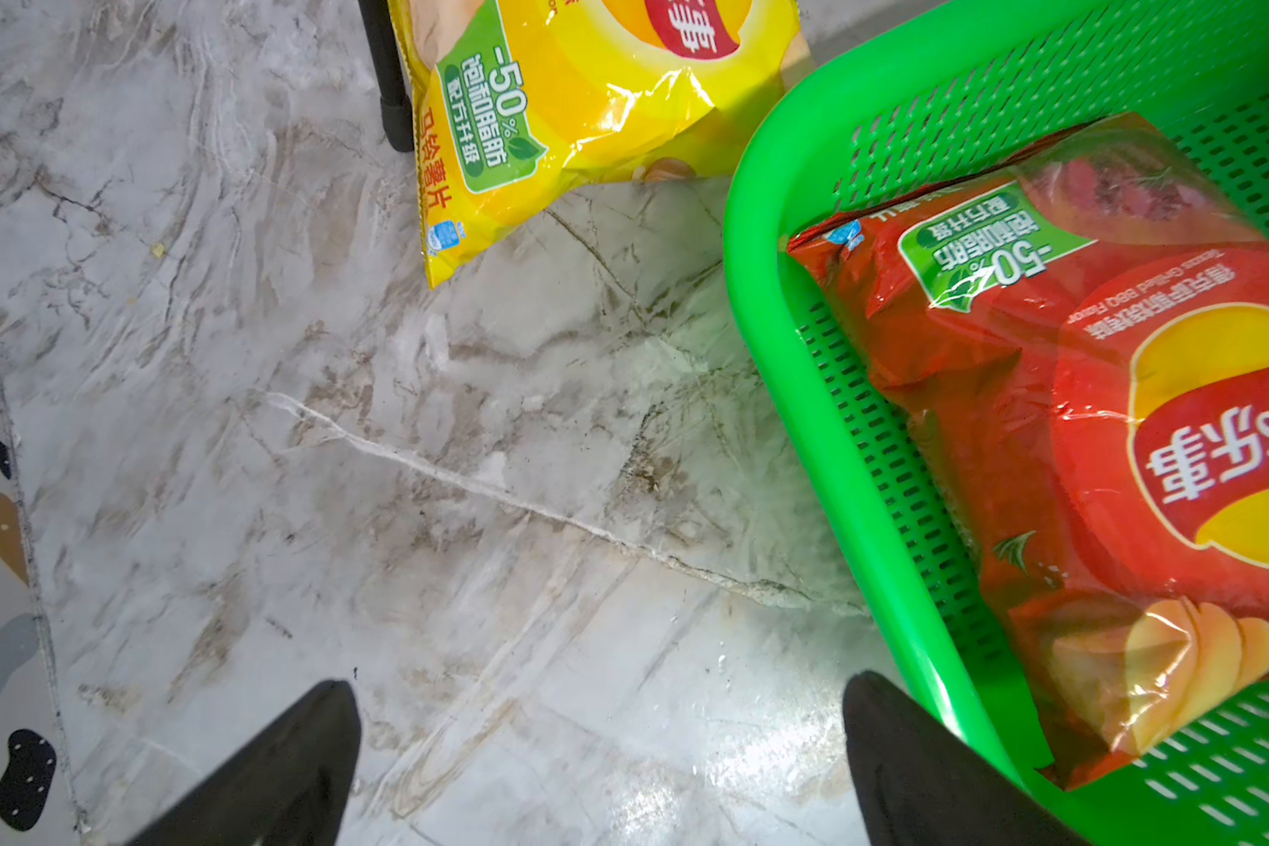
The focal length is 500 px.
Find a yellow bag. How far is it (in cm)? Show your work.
Location: (590, 90)
Endpoints: (414, 117), (812, 58)
Span in pixels = √((812 − 414)² + (117 − 58)²) = 402 px
True span ≈ 17.1 cm
Distance = focal length × true span ÷ span in pixels = 500 × 17.1 ÷ 402 = 21.3 cm
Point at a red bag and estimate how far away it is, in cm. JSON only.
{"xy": [1094, 415], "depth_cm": 15.7}
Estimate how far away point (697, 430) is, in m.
0.247
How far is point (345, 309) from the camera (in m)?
0.273
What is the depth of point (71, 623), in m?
0.262
